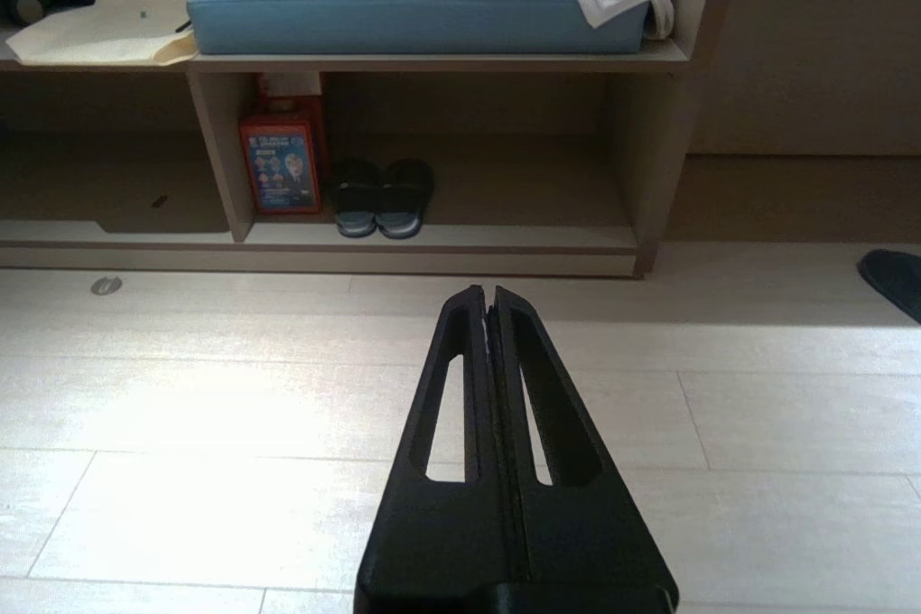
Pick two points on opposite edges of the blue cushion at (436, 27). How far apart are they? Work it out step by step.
Real size ≈ 69.0 cm
Opposite edges: (194, 27), (642, 27)
Size in the image = 642 - 194 = 448 px
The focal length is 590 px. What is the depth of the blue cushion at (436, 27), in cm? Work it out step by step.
Distance = focal length * real size / size in the image = 590 * 69.0 / 448 = 90.9 cm
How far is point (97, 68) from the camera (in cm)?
88.7
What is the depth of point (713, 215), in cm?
133.5
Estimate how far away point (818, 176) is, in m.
1.449
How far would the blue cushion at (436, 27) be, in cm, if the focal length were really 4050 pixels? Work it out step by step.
Distance = focal length * real size / size in the image = 4050 * 69.0 / 448 = 623.8 cm
